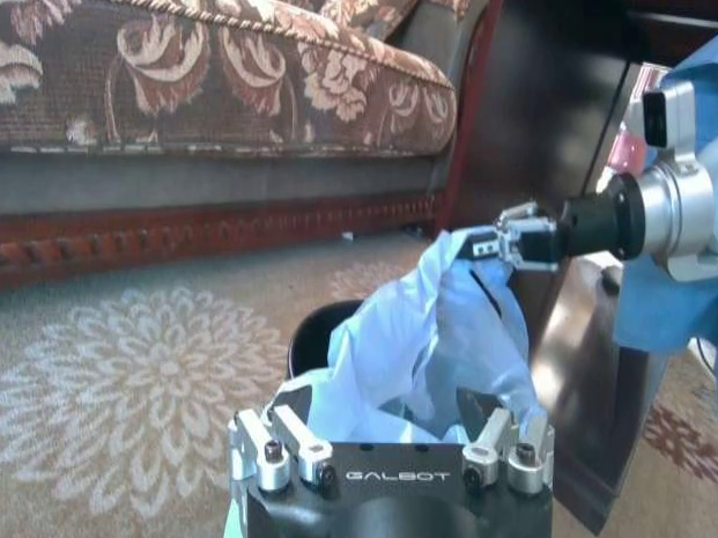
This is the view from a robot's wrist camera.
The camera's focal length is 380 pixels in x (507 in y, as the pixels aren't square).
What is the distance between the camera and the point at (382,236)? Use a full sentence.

The distance between the lens and the point at (382,236) is 138.9 cm.

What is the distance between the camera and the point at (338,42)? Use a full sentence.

The distance between the lens and the point at (338,42) is 83.0 cm.

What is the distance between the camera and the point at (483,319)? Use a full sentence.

The distance between the lens and the point at (483,319) is 38.3 cm.

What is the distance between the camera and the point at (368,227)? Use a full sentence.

The distance between the lens and the point at (368,227) is 116.3 cm.

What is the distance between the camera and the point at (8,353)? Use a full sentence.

The distance between the lens and the point at (8,353) is 60.4 cm.

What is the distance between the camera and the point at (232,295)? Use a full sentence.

The distance between the lens and the point at (232,295) is 87.9 cm.

